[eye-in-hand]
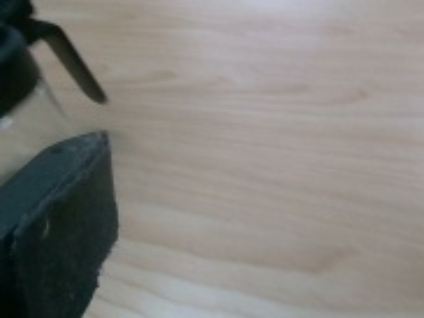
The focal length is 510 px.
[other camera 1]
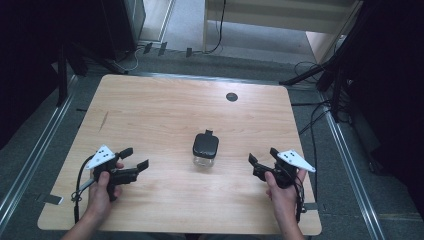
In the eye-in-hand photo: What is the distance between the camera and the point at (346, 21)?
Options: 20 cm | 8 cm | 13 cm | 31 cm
31 cm
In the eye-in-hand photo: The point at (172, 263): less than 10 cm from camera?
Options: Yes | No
No
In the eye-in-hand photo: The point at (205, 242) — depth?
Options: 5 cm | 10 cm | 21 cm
21 cm
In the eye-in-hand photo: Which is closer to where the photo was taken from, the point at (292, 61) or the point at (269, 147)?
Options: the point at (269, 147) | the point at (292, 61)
the point at (269, 147)
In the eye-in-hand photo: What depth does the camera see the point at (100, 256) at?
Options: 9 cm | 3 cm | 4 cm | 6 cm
9 cm
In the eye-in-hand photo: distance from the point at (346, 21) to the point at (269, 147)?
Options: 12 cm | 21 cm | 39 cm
12 cm
